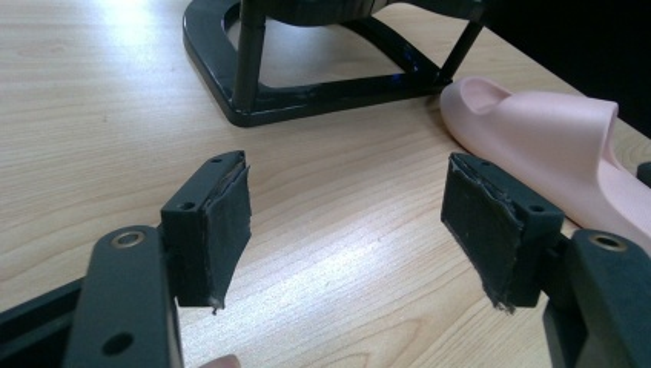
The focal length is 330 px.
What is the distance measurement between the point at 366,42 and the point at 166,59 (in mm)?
239

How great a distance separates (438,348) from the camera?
0.598 feet

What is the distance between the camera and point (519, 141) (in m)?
0.288

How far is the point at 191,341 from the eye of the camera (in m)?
0.153

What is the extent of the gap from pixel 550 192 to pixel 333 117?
0.201 metres

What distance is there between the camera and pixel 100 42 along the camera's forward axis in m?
0.276

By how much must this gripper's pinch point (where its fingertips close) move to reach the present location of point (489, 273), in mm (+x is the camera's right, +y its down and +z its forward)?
(39, 28, -20)

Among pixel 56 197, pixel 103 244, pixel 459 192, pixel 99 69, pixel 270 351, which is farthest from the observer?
pixel 99 69

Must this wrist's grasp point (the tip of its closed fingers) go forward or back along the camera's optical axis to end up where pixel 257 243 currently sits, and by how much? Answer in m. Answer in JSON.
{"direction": "forward", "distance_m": 0.087}

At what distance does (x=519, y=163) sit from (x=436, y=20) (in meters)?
0.359

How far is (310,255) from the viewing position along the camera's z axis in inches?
7.84

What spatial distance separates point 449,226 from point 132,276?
0.093 meters

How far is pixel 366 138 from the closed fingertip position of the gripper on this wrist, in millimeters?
186

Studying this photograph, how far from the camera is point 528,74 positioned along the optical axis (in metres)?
0.505

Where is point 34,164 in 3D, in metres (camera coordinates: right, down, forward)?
(-0.167, -0.011, 0.189)

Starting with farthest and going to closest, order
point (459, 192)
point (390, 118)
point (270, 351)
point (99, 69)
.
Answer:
point (390, 118)
point (99, 69)
point (270, 351)
point (459, 192)

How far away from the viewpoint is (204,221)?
0.246 feet

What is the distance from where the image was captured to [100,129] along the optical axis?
0.714ft

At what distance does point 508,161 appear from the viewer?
298mm

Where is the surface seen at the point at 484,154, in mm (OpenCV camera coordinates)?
(146, -28, 305)

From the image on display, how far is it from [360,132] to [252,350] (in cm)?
19.3

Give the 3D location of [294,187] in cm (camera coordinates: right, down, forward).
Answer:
(-2.2, 0.2, 23.0)

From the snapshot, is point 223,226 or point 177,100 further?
point 177,100

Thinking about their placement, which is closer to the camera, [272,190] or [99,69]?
[272,190]

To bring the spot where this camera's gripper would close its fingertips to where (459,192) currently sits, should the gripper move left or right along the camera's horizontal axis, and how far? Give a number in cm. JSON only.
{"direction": "right", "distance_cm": 3.6}

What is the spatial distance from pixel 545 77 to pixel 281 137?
47.6 centimetres

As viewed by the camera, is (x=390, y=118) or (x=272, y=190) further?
(x=390, y=118)
